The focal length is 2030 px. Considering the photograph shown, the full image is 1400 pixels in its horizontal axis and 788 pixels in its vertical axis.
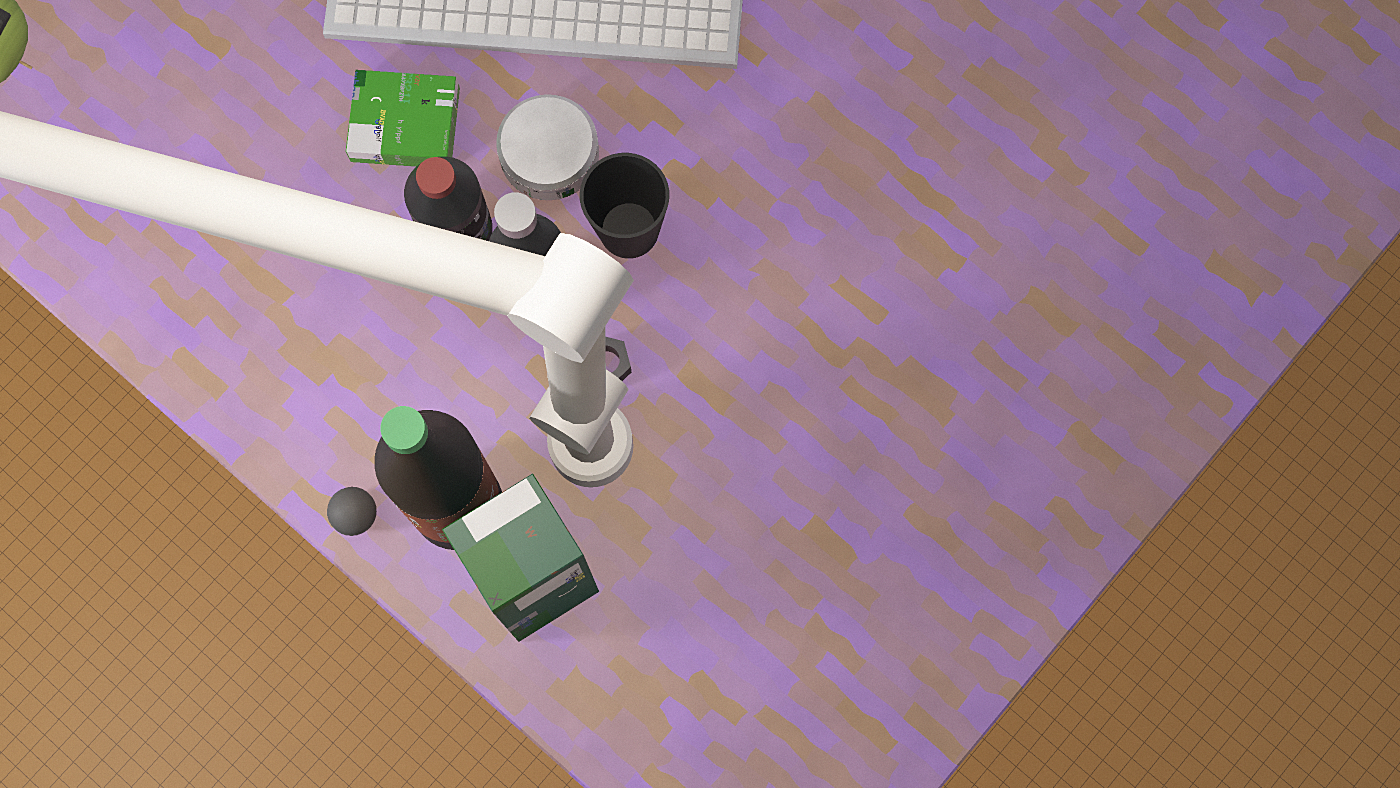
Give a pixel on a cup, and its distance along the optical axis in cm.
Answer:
(625, 203), 172.4 cm

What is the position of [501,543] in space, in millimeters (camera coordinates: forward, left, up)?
(1459, 142, -107)

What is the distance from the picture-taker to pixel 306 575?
2312 mm

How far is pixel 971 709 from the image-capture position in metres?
1.63

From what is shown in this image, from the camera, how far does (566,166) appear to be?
66.91 inches

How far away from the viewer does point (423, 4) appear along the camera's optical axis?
1.76 m

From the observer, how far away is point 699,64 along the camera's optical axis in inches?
68.91

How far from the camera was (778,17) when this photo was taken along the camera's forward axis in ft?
5.79

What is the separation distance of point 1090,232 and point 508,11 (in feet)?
1.75

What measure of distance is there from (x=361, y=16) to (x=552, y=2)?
0.17 meters

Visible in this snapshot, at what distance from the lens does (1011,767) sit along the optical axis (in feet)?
7.41

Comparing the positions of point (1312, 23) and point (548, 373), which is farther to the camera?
point (1312, 23)

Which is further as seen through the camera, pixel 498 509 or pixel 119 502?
pixel 119 502

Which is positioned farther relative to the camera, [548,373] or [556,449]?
[556,449]

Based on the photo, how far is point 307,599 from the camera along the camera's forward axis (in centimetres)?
230.6

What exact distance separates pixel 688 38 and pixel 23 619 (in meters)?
1.09

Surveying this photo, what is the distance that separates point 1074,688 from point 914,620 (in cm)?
69.2

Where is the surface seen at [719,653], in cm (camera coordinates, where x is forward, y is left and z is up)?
(164.2, -1.6, -20.9)
